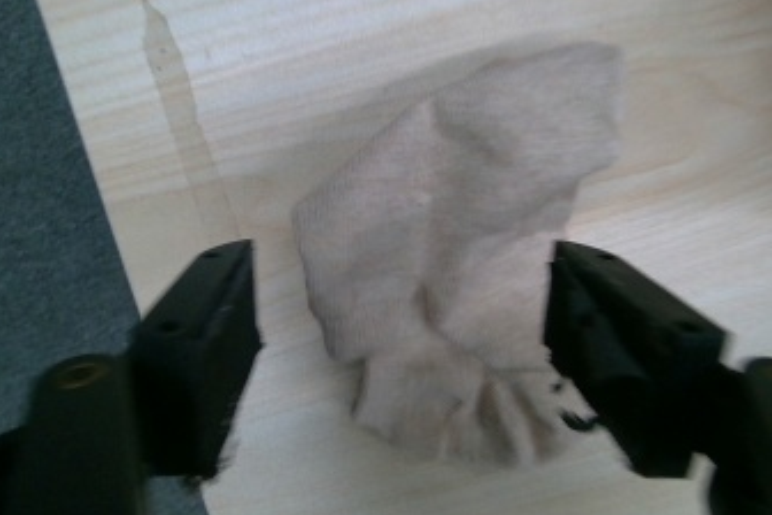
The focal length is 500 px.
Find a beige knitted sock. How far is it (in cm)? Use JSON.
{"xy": [430, 226], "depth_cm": 13.3}
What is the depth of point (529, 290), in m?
0.142
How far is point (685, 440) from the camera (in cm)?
7.0
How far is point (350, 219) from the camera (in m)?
0.127
